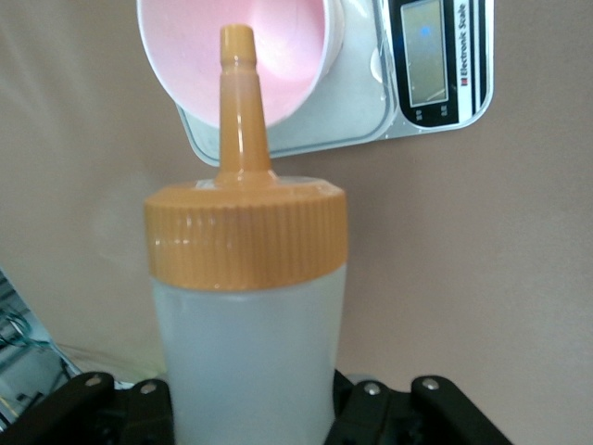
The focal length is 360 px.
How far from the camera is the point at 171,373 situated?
95 millimetres

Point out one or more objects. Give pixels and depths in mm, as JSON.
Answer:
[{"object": "sauce bottle", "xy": [249, 343], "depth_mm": 81}]

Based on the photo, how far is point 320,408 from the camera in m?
0.10

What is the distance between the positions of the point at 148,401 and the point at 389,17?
21.3 centimetres

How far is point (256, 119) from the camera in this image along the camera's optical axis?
96 mm

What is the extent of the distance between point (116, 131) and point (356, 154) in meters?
0.22

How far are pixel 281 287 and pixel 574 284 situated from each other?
0.899 feet

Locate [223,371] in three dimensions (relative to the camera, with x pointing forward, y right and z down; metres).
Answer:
(0.084, -0.018, 0.034)

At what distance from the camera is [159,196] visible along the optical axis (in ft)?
0.28

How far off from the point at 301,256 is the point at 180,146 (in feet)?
0.86

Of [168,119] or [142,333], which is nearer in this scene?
[168,119]

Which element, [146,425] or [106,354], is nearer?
[146,425]

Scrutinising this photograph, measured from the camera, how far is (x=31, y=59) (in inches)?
12.36

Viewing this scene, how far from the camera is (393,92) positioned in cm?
21.1

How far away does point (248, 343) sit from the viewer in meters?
0.08

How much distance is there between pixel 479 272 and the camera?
278mm

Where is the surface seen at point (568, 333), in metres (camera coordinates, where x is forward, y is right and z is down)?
(0.279, 0.212, 0.086)

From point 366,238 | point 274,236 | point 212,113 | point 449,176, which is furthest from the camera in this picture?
point 366,238
